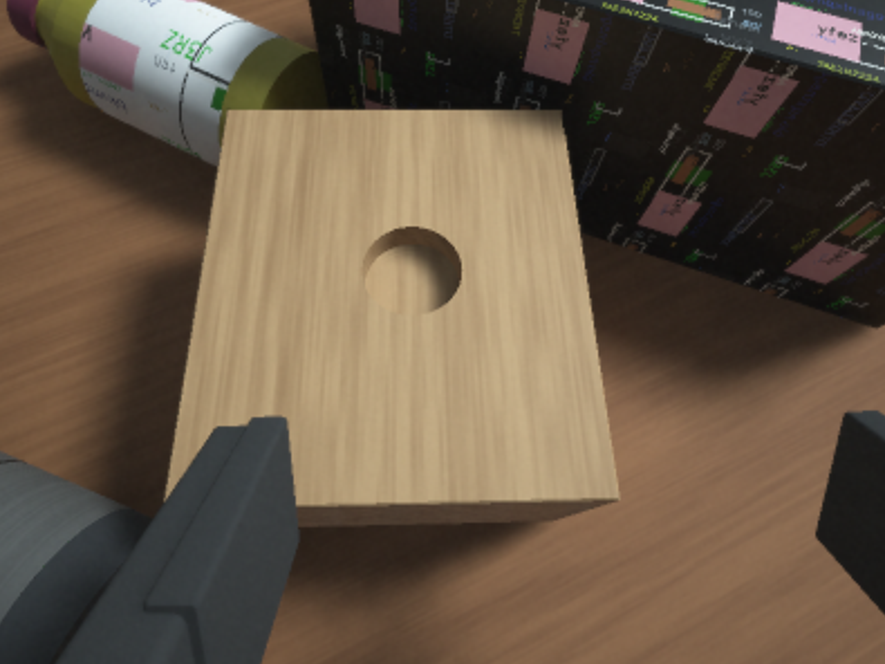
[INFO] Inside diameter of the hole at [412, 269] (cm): 3
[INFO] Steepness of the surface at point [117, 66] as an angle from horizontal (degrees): 48
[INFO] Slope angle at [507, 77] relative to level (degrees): 90
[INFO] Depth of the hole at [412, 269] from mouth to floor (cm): 1
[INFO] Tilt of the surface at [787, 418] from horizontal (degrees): 0
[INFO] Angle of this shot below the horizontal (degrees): 69
